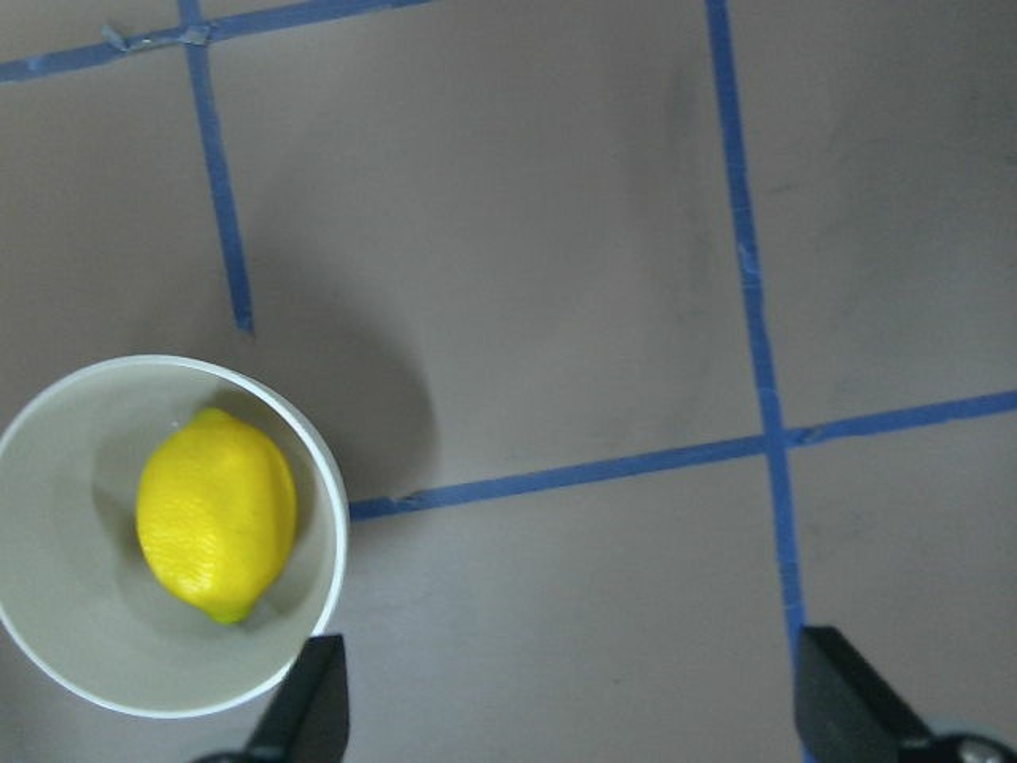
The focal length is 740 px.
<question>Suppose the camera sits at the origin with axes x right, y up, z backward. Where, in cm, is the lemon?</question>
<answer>-12.4, -4.7, -31.1</answer>
